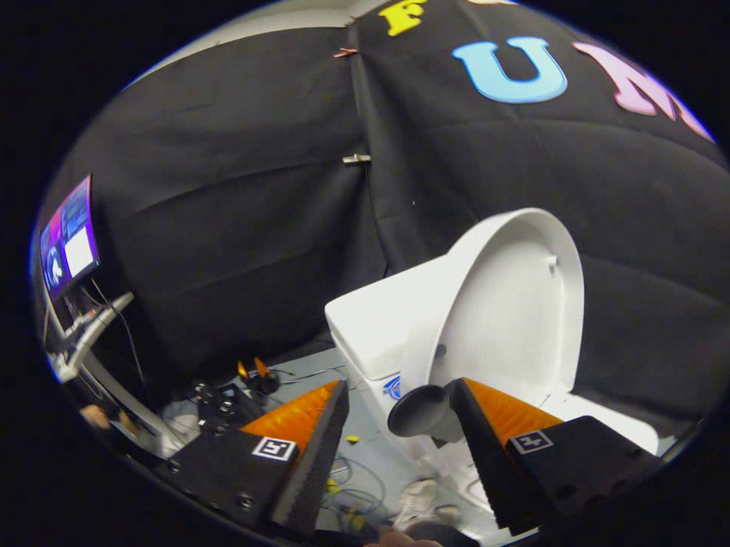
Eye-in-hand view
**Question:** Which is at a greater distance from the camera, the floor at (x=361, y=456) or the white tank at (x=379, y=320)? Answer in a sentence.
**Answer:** It's the floor.

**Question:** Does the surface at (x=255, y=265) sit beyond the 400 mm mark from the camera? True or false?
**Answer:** true

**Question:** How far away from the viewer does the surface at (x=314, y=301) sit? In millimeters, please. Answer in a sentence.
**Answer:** I'd estimate 1086 mm.

